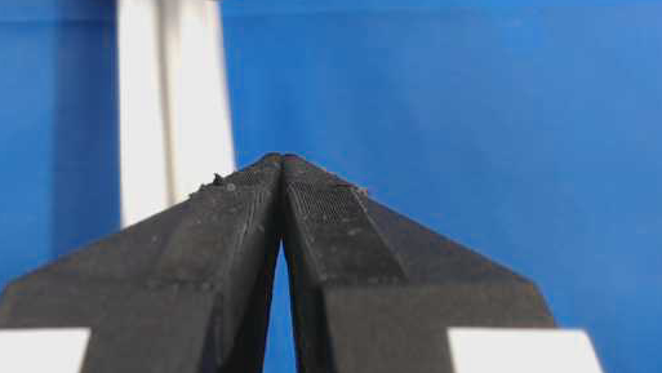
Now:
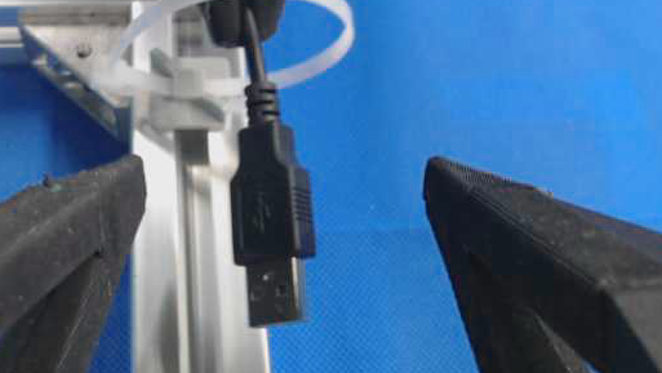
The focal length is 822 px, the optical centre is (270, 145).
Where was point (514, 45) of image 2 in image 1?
out of view
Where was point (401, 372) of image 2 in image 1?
[326, 99]
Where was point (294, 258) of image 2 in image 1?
out of view
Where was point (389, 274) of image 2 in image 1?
[316, 41]
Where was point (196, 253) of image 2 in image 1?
[168, 5]
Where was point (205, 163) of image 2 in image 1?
out of view
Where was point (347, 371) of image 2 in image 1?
[285, 98]
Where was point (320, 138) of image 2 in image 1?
out of view
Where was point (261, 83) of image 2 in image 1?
out of view
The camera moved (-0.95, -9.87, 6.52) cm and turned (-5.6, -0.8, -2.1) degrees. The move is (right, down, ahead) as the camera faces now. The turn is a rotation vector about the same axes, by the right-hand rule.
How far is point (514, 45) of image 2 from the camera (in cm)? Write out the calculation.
In image 1: out of view, so can't triangulate
Depth ~ 26.4 cm
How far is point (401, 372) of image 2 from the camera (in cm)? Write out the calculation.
In image 1: (326, 99)
Lens distortion: small
Corrected for the turn = (326, 99) rotated by (5.6, 0.8, 2.1) degrees = (341, 20)
Parallax in y = 20 - 372 = -352 px
Pixels from centre = 20 - 145 = -125 px
Depth = (focal length * move down - pixels from centre * move ahead) / parallax = (822 * (-9.87) - (-125) * 6.52) / (-352) = (-8113.14 - (-815)) / (-352) = -7298.14 / (-352) = 20.7 cm
